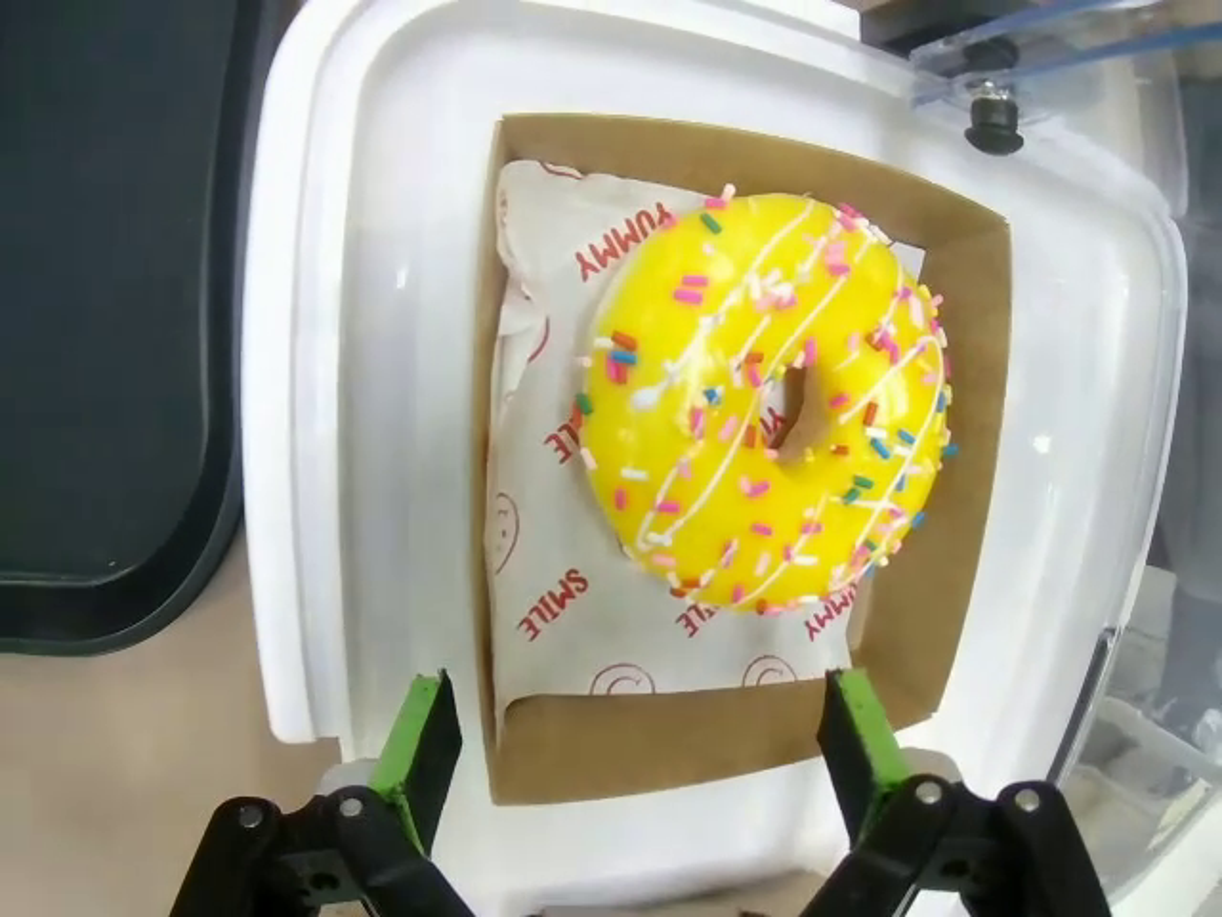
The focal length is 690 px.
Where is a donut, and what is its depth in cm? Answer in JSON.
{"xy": [757, 291], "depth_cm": 12.5}
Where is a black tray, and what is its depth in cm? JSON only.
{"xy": [128, 96], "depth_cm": 11.3}
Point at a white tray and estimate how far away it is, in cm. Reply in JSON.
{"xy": [388, 90], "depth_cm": 12.0}
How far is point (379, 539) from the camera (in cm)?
14.9
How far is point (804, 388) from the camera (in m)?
0.16
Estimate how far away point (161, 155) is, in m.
0.12
